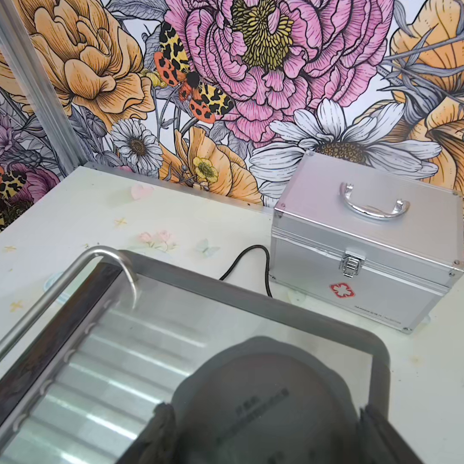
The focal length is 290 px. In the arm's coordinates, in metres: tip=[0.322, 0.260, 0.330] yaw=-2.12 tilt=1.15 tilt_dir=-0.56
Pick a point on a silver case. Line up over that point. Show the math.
Silver case: pixel (408, 249)
Where the gripper would land: (270, 418)
Error right in the picture ≈ 0.187 m
Error up in the picture ≈ 0.225 m
Picture right, in the arm's axes = (cos(yaw), sin(yaw)) = (cos(-2.12), sin(-2.12)) = (-0.522, -0.853)
Picture up, in the arm's axes = (-sin(yaw), cos(yaw)) = (0.853, -0.522)
Move = error right · picture right + error up · picture up = 0.187 · (-0.522, -0.853) + 0.225 · (0.853, -0.522) = (0.094, -0.277) m
Target = tip + move = (0.322, 0.260) + (0.094, -0.277) = (0.416, -0.017) m
Length of the move = √(0.094² + (-0.277)²) = 0.293 m
Lined up already (within 0.02 m)? 0.293 ≥ 0.02, so no
